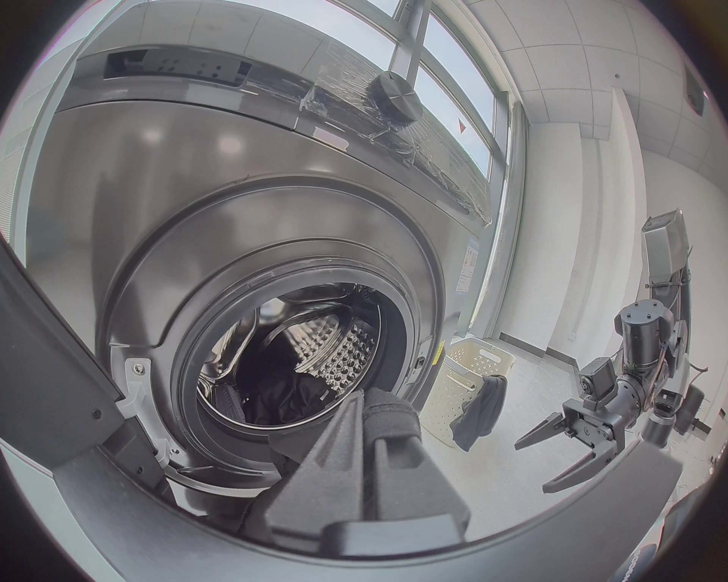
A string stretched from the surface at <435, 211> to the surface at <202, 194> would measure 0.242 metres.
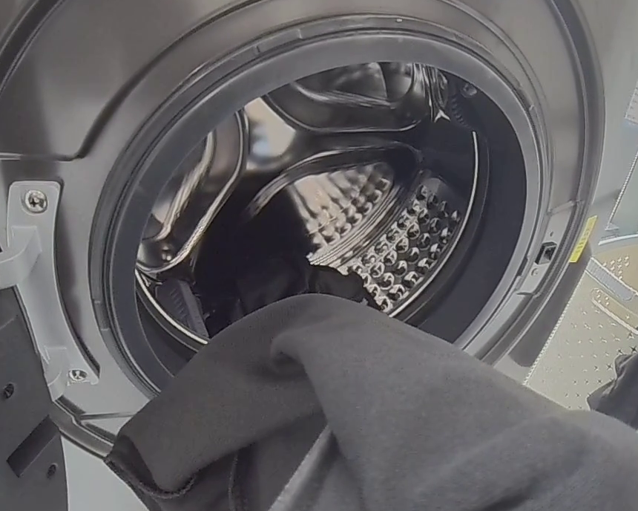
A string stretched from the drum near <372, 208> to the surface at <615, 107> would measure 0.396 metres.
